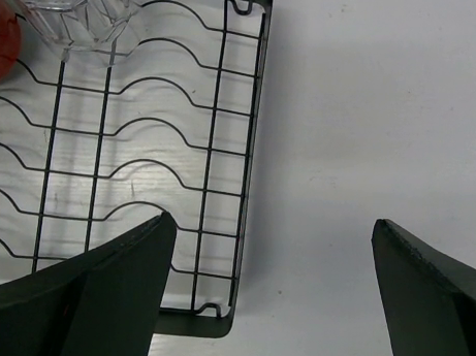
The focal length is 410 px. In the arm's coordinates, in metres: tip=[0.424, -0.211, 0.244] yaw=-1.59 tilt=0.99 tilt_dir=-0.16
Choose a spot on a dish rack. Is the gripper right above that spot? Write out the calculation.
Dish rack: at (75, 150)
Where the gripper would land: (232, 218)
Offset right in the picture ≈ -0.131 m
Offset up in the picture ≈ 0.055 m
Picture right, in the arm's axes = (cos(yaw), sin(yaw)) = (cos(-1.59), sin(-1.59)) = (-0.019, -1.000)
Picture up, in the arm's axes = (-sin(yaw), cos(yaw)) = (1.000, -0.019)
Move = offset right × picture right + offset up × picture up = -0.131 × (-0.019, -1.000) + 0.055 × (1.000, -0.019) = (0.057, 0.130) m
Goal = tip + move = (0.424, -0.211) + (0.057, 0.130) = (0.481, -0.081) m
Length of the move = √(0.057² + 0.130²) = 0.142 m
Lined up (within 0.02 m)? 0.142 ≥ 0.02, so no
